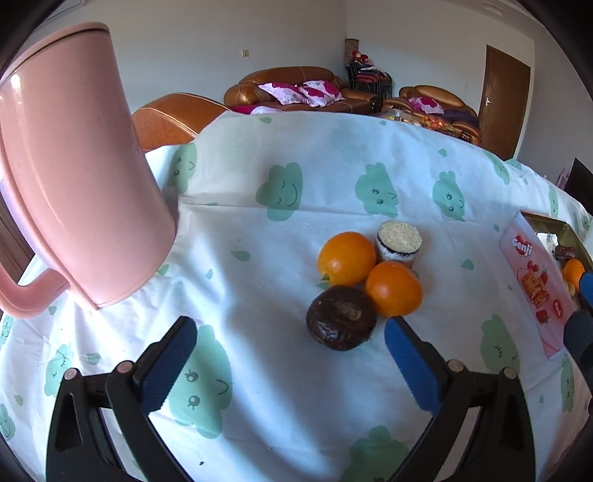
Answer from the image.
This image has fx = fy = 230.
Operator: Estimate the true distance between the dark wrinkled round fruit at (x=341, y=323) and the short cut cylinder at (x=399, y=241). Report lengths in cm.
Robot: 7.1 centimeters
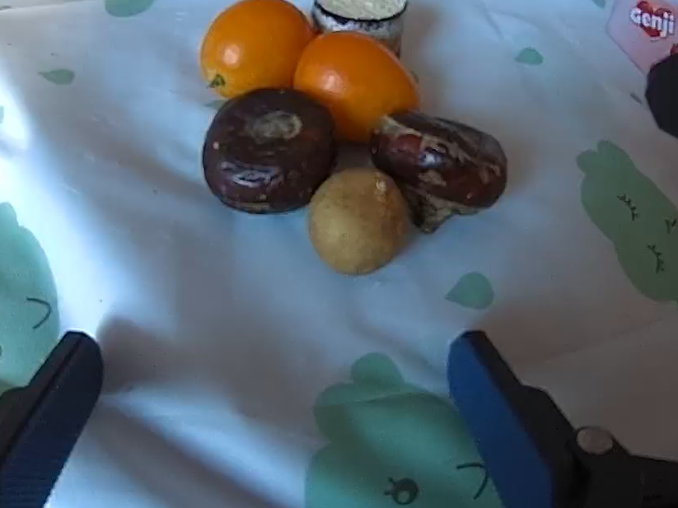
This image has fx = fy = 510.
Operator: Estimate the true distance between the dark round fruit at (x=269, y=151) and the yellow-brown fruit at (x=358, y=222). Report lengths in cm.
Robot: 3.1 centimeters
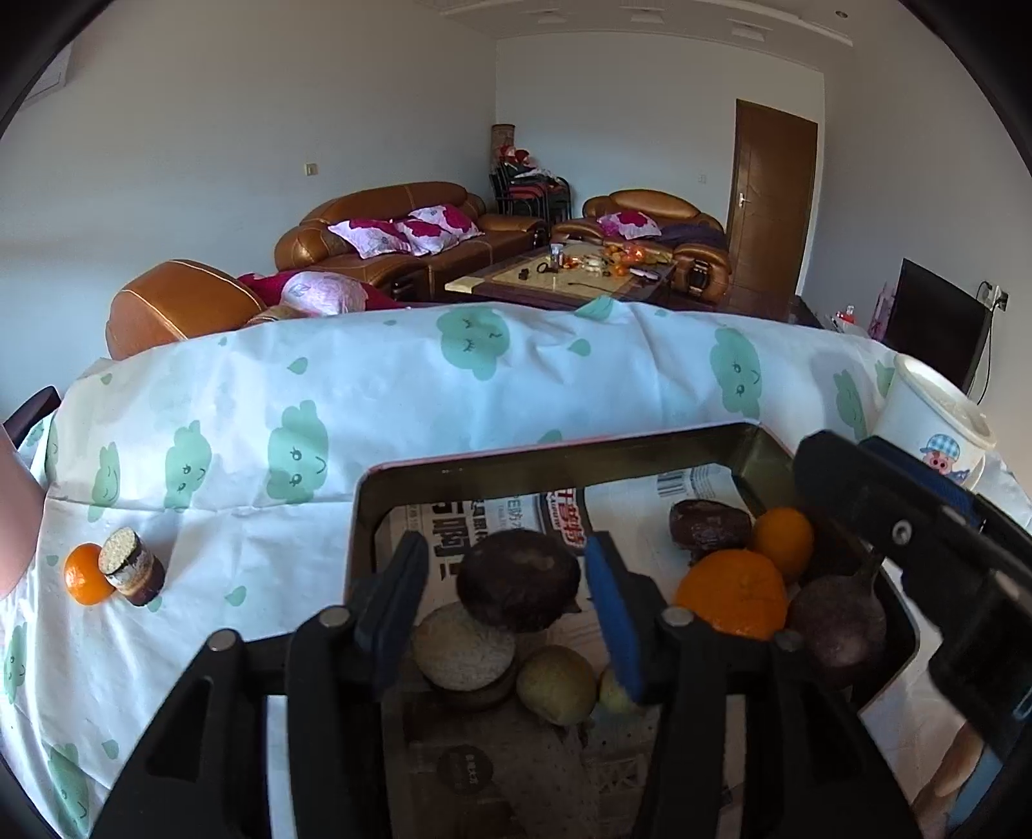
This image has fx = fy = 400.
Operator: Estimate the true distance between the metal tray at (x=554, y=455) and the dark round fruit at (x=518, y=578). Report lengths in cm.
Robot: 7.4 centimeters
